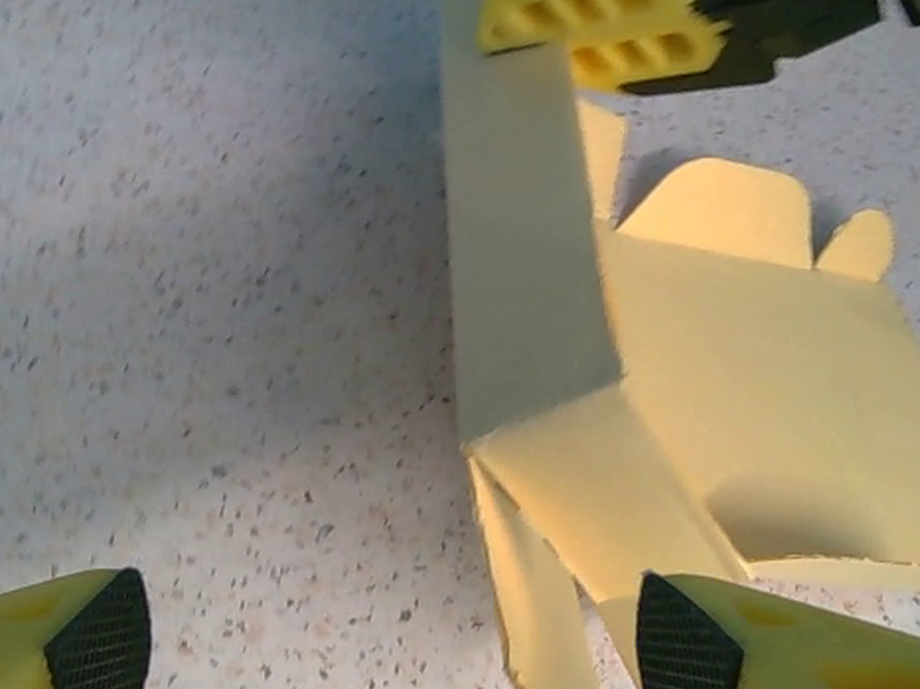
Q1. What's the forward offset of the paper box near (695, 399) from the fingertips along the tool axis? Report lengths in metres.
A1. 0.173 m

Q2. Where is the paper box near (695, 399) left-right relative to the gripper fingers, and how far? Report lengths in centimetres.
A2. 11.0 cm right

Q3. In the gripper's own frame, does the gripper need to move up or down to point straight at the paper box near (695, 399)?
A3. down

